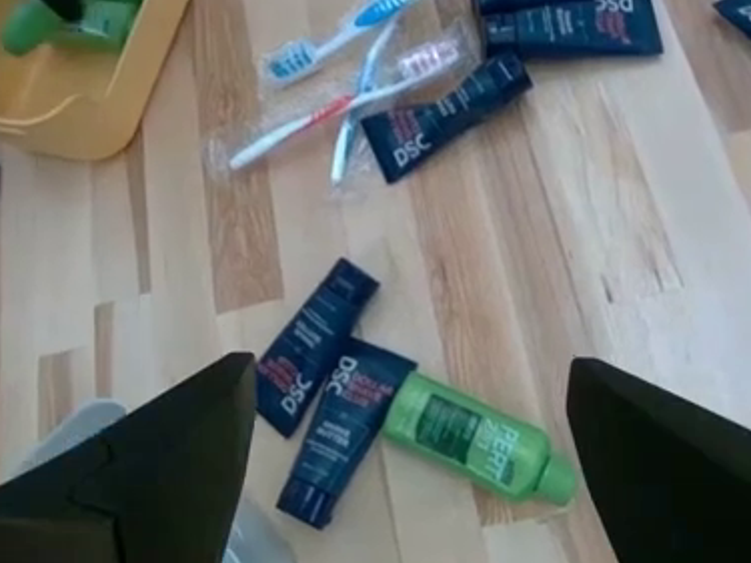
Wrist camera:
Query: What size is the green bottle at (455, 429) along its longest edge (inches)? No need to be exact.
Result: About 4 in
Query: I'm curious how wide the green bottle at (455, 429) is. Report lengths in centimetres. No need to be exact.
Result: About 3 cm
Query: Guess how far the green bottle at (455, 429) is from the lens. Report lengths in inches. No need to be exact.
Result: About 13 in
